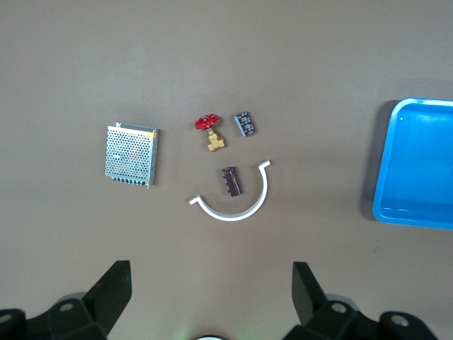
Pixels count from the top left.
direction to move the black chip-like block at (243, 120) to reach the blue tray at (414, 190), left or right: right
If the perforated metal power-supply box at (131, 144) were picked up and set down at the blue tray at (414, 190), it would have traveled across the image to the right.
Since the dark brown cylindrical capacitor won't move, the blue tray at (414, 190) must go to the left in the image to meet it.
